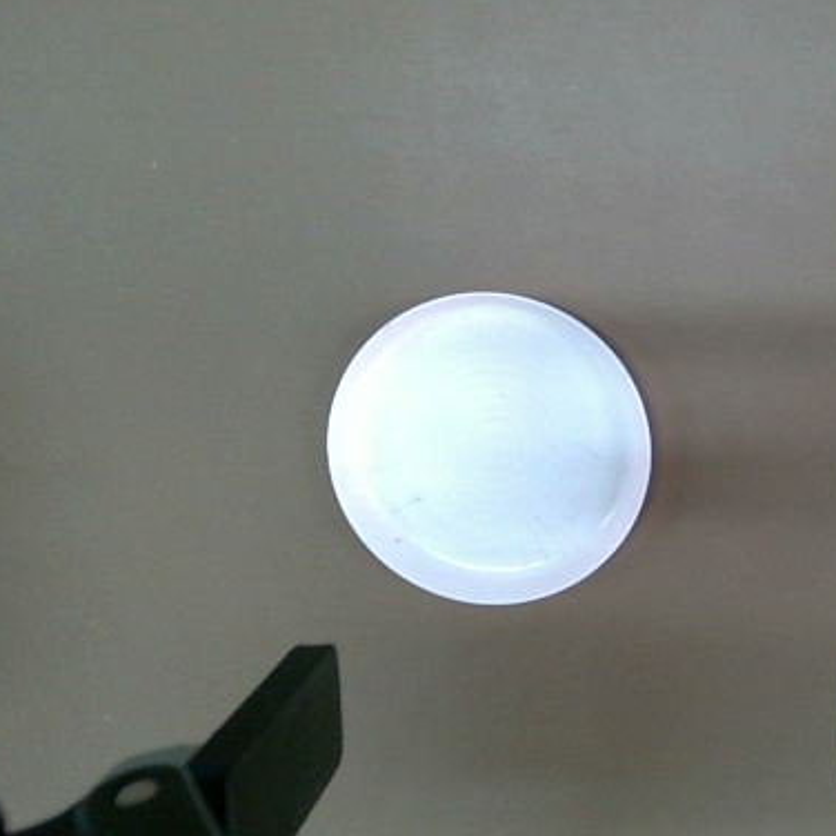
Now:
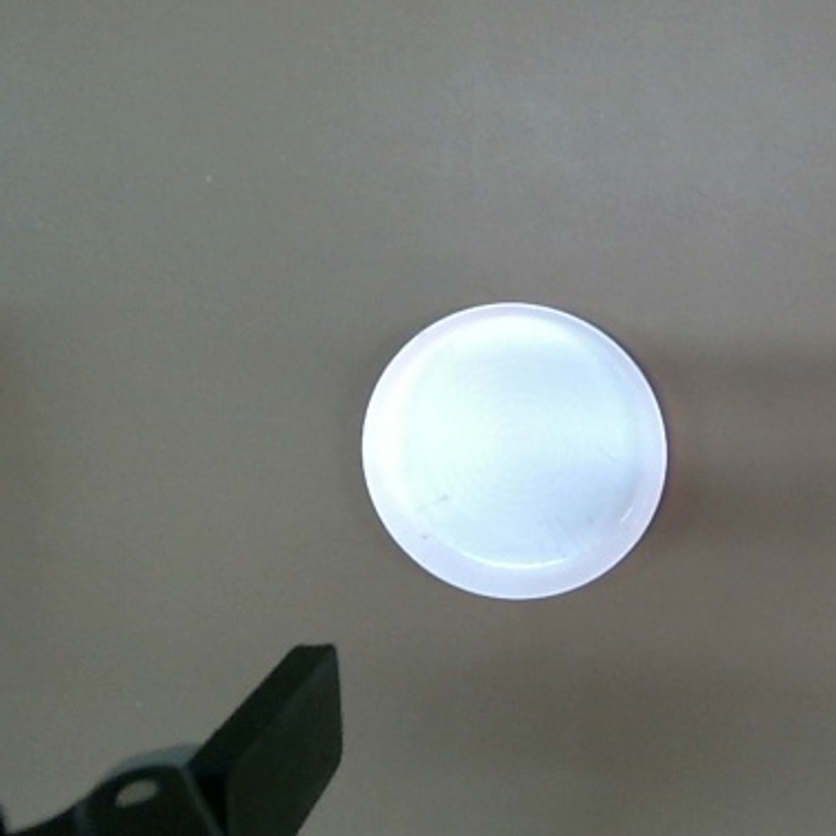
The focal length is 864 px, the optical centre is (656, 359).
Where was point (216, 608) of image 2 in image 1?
[184, 618]
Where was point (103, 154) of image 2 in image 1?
[36, 141]
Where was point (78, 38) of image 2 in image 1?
[0, 15]
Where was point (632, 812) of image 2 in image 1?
[626, 816]
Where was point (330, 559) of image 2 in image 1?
[301, 565]
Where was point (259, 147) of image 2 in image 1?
[204, 130]
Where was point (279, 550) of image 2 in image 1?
[246, 557]
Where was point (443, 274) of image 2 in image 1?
[408, 262]
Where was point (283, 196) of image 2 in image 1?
[233, 183]
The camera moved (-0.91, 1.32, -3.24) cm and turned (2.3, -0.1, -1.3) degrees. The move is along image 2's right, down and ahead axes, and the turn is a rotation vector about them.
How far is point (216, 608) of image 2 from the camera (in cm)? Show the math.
In image 1: (184, 618)
Lens distortion: small
With the camera's turn undone = (184, 618) rotated by (-2.3, 0.1, 1.3) degrees = (174, 645)
Shift in x = 174 - 216 = -42 px
Pixels from centre = 174 - 656 = -482 px
Depth = (focal length * move right - pixels from centre * move ahead) / shift = (864 * (-0.91) - (-482) * (-3.24)) / (-42) = (-786.24 - 1561.68) / (-42) = -2347.92 / (-42) = 55.9 cm
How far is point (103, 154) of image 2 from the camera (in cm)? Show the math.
In image 1: (36, 141)
Lens distortion: too large to triangulate
Estimated depth ~ 51.3 cm
